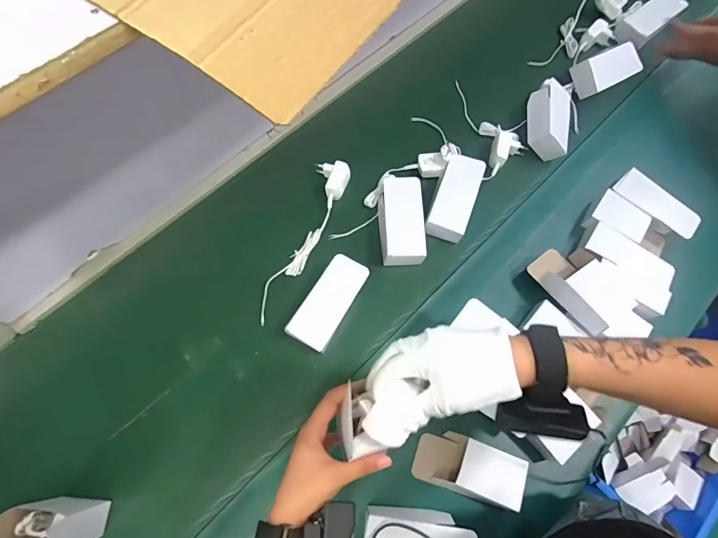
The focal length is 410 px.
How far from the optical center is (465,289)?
2.239 ft

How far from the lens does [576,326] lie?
616mm

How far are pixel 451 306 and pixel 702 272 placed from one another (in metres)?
0.44

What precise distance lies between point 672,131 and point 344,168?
2.412 feet

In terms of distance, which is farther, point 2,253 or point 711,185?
point 711,185

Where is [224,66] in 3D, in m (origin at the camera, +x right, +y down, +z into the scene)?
(-0.080, -0.121, 0.252)

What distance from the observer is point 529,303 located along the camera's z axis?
656mm

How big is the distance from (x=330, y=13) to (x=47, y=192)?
0.55 meters

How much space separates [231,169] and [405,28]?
0.50 meters

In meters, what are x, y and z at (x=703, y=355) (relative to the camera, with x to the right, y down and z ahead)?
(0.262, 0.066, 0.300)

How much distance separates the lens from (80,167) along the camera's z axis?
62.3cm

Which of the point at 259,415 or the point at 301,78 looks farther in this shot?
the point at 259,415

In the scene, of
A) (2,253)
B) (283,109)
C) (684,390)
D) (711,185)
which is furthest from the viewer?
(711,185)

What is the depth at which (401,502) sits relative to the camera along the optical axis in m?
0.57

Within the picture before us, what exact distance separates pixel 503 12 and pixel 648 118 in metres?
0.39

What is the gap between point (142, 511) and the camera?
565 millimetres

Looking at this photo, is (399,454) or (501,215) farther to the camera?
(501,215)

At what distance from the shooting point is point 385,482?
0.58 m

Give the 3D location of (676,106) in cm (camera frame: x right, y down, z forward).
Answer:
(68.4, -34.9, 86.6)

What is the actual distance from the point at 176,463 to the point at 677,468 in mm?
1125

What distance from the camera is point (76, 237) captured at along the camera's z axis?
65.3 cm

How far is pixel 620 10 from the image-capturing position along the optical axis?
35.62 inches

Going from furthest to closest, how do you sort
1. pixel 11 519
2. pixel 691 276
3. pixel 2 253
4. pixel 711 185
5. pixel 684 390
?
1. pixel 711 185
2. pixel 691 276
3. pixel 2 253
4. pixel 11 519
5. pixel 684 390
